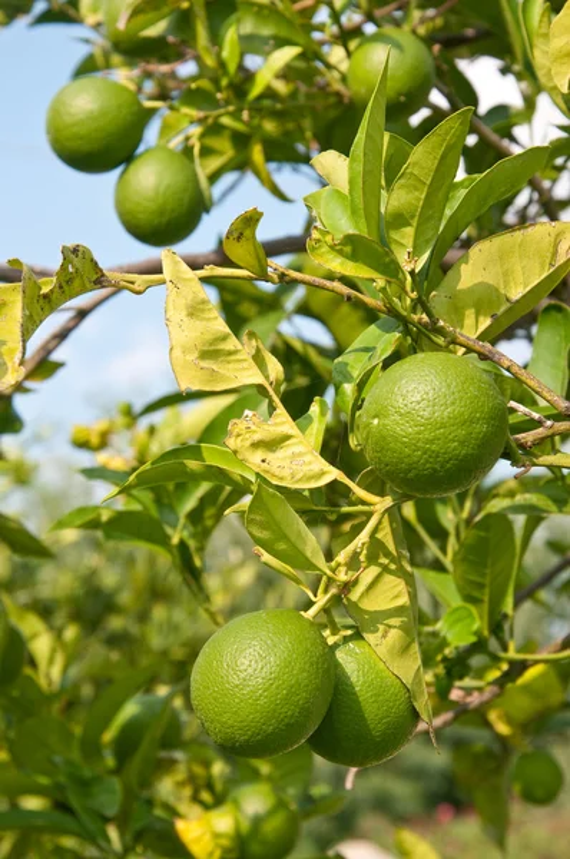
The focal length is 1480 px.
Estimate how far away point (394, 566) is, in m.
0.675
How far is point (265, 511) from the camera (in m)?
0.629
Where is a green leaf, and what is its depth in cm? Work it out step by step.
Pixel: (391, 609)
Opposite edges: (388, 500), (428, 723)
Span in pixels = √((428 − 388)² + (723 − 500)²) = 227 px
Actual span ≈ 10.3 cm
Depth = focal length × actual span ÷ span in pixels = 1480 × 10.3 ÷ 227 = 67.2 cm
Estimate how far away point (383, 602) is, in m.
0.673
